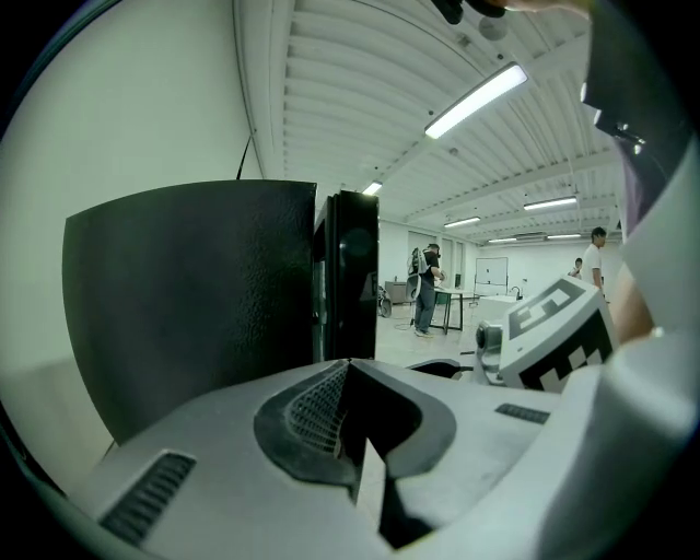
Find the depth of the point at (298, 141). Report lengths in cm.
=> 203 cm
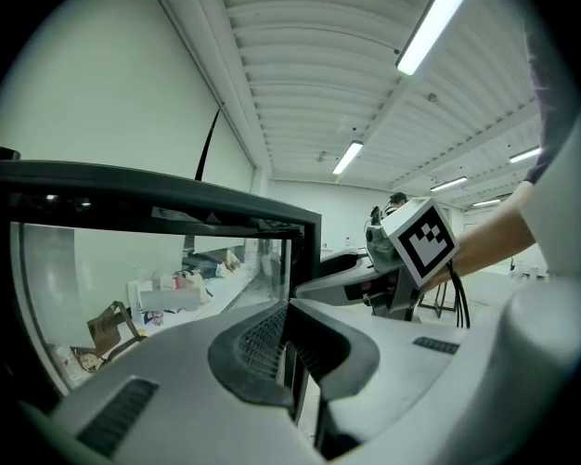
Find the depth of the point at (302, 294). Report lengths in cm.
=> 15 cm
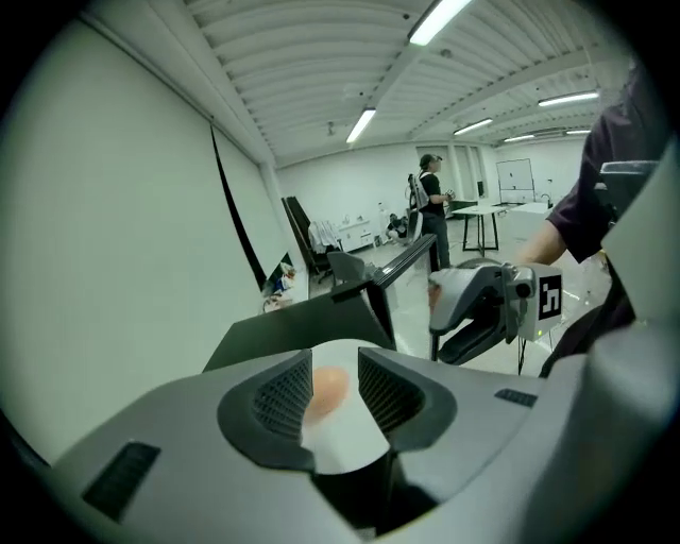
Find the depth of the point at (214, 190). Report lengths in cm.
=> 105 cm
